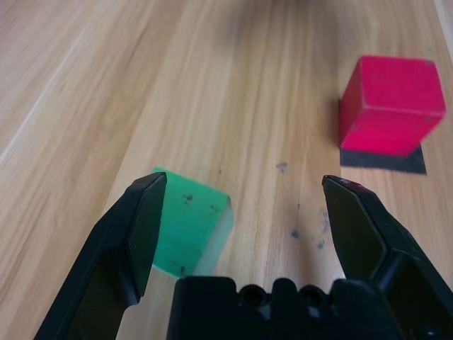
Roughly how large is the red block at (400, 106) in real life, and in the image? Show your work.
Actual span: about 5.7 cm
Edge pixels: (341, 102), (445, 110)
Span in the image = sqrt((445 - 341)^2 + (110 - 102)^2) = 104 px
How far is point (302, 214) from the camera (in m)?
0.155
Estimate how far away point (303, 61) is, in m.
0.213
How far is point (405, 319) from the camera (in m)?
0.072
